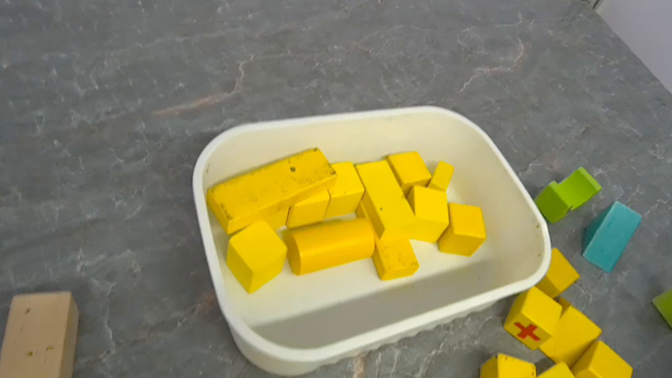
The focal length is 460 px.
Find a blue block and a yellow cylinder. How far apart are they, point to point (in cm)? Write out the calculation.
Blue block: at (608, 233), depth ≈ 42.9 cm
Yellow cylinder: at (329, 245), depth ≈ 33.1 cm
Offset in the image plane ≈ 25.4 cm
Depth offset = 42.9 - 33.1 = 9.8 cm
Total distance = sqrt(offset in the image plane^2 + depth offset^2) = sqrt(25.4^2 + 9.8^2) = 27.2 cm
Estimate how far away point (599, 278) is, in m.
0.427
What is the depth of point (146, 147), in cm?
37.3
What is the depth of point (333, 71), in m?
0.493
